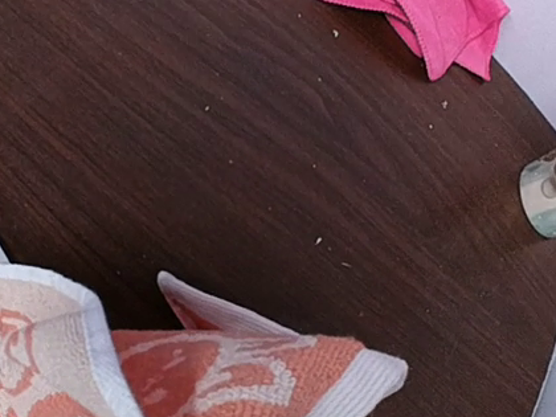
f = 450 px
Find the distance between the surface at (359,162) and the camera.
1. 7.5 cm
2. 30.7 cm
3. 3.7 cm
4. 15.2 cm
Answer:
2
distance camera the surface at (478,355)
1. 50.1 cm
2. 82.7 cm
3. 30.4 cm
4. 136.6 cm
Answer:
3
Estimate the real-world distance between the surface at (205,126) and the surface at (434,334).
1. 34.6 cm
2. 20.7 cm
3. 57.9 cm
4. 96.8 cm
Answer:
2
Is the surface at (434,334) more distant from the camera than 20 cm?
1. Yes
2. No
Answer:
1
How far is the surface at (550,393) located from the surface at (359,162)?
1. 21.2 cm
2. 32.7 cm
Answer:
2
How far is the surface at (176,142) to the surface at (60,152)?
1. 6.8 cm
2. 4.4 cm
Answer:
1
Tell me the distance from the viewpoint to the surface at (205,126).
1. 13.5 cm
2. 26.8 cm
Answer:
2
